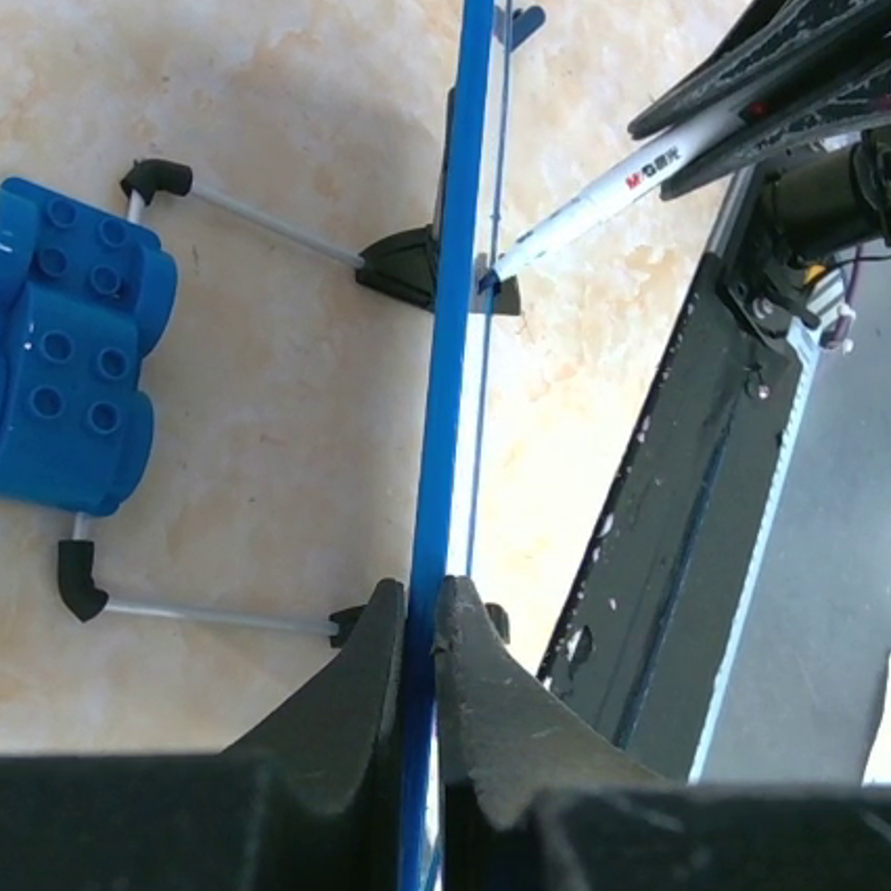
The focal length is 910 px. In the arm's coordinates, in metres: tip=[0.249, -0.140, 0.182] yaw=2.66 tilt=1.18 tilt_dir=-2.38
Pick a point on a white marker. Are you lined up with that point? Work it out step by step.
White marker: at (678, 147)
Where the gripper would land if lowered vertically: (86, 629)
Offset right in the image ≈ 0.080 m
Offset up in the image ≈ 0.114 m
Image right, in the arm's axes = (cos(yaw), sin(yaw)) = (cos(2.66), sin(2.66)) = (-0.886, 0.463)
Image up, in the arm's axes = (-sin(yaw), cos(yaw)) = (-0.463, -0.886)
Move = offset right * image right + offset up * image up = 0.080 * (-0.886, 0.463) + 0.114 * (-0.463, -0.886) = (-0.124, -0.064) m
New position = tip + move = (0.249, -0.140) + (-0.124, -0.064) = (0.125, -0.204) m
Length of the move = sqrt((-0.124)^2 + (-0.064)^2) = 0.140 m
Lined up (within 0.02 m)? 0.140 >= 0.02, so no
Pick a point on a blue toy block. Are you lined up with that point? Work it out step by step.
Blue toy block: at (42, 425)
Where the gripper would land if lowered vertically: (86, 629)
Offset right in the image ≈ -0.030 m
Offset up in the image ≈ 0.052 m
Image right, in the arm's axes = (cos(yaw), sin(yaw)) = (cos(2.66), sin(2.66)) = (-0.886, 0.463)
Image up, in the arm's axes = (-sin(yaw), cos(yaw)) = (-0.463, -0.886)
Move = offset right * image right + offset up * image up = -0.030 * (-0.886, 0.463) + 0.052 * (-0.463, -0.886) = (0.003, -0.060) m
New position = tip + move = (0.249, -0.140) + (0.003, -0.060) = (0.252, -0.200) m
Length of the move = sqrt(0.003^2 + (-0.060)^2) = 0.060 m
Lined up (within 0.02 m)? 0.060 >= 0.02, so no
